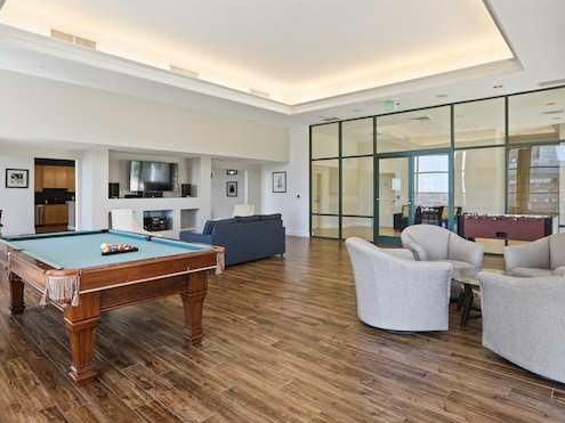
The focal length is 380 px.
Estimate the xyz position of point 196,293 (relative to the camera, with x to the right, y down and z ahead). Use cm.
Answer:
(-71, 68, 306)

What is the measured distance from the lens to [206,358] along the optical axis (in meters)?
2.82

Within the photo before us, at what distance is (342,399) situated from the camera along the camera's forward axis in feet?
7.58

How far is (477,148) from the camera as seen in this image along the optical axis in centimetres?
798

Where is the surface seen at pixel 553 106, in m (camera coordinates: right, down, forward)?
(4.91, -1.90, 7.18)

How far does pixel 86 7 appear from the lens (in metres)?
4.79

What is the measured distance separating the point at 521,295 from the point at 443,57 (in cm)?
538

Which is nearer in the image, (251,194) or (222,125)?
(222,125)

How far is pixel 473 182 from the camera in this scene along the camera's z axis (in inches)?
318

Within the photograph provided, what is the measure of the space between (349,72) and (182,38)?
3389mm

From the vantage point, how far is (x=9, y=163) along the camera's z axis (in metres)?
10.6

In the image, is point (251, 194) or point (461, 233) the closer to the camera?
point (461, 233)

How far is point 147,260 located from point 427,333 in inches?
98.7

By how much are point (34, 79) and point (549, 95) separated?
897cm

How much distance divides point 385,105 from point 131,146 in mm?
5223

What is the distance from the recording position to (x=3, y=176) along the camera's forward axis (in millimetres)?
10480

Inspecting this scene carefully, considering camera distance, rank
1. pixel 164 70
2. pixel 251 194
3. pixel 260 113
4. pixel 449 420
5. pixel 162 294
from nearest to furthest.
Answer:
1. pixel 449 420
2. pixel 162 294
3. pixel 164 70
4. pixel 260 113
5. pixel 251 194

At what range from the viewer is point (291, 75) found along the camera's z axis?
7840 millimetres

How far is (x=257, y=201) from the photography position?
1211 cm

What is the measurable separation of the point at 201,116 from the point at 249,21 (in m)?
3.73

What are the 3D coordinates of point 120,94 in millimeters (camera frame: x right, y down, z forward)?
(-3117, -2251, 7174)

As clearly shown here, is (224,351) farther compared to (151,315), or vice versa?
(151,315)

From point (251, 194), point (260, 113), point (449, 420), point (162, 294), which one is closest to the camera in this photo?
point (449, 420)
